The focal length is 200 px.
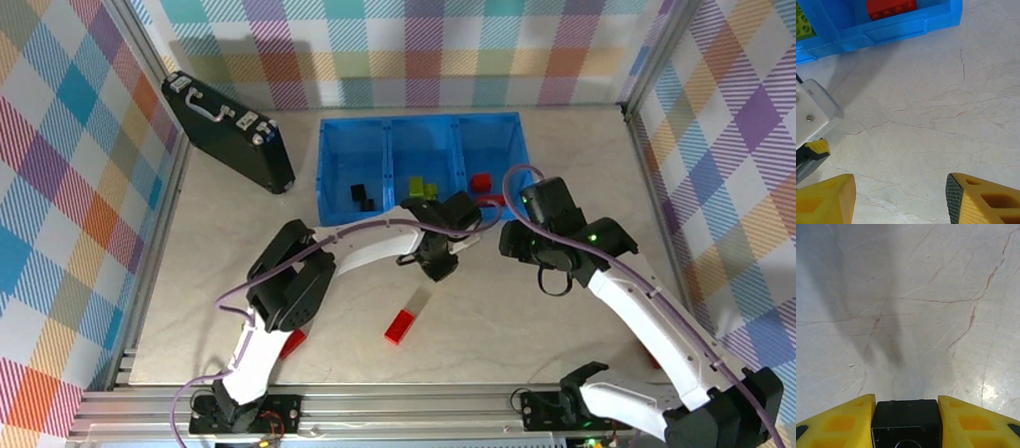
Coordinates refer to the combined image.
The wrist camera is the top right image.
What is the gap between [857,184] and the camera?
0.275m

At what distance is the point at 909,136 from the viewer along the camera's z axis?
0.268 m

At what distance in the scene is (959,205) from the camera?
0.256 ft

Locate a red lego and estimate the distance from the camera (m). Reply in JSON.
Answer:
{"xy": [891, 2], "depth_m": 0.246}

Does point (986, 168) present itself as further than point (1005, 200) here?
Yes

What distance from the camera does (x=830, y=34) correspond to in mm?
223

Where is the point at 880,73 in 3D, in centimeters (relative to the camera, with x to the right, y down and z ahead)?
(-4.0, -5.4, 28.0)

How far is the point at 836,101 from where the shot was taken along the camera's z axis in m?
0.287

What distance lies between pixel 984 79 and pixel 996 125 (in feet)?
0.196

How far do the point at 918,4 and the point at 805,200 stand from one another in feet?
0.916

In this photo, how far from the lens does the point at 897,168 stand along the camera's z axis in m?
0.268

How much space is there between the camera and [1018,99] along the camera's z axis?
0.824ft

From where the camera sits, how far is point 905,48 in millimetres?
277

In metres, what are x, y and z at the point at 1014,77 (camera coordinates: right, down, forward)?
(0.133, -0.043, 0.254)

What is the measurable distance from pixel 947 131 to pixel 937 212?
10.4 cm

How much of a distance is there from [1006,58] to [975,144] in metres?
0.116

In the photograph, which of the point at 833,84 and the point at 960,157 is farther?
the point at 833,84

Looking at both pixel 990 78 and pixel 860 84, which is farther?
pixel 860 84
